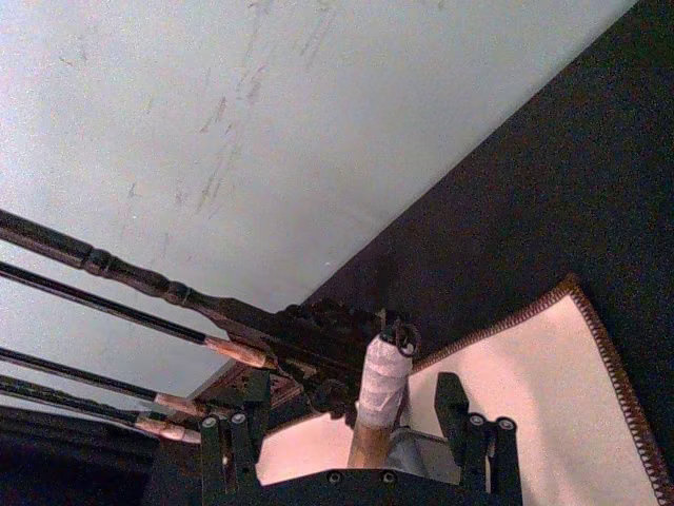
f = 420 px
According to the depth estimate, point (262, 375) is 159 millimetres from the camera.
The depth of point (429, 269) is 317 millimetres.
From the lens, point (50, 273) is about 509 millimetres away.
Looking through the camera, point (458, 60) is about 283 millimetres away.
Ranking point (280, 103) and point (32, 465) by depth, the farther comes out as point (32, 465).
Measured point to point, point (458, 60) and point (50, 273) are 517 millimetres apart.
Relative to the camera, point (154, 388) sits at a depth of 793 millimetres.
